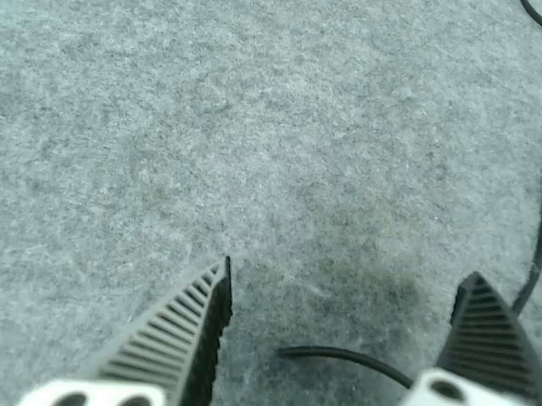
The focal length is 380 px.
> Tell me the distance from the viewpoint to pixel <429, 199>. Report lengths in inches.
8 inches
> Relative to the camera, is pixel <387, 13> farther off than pixel <40, 337>? (Y/N)
Y
> Based on this photo, what's the distance between pixel <429, 199> and pixel <387, 13>? Report lengths in inches.
5 inches
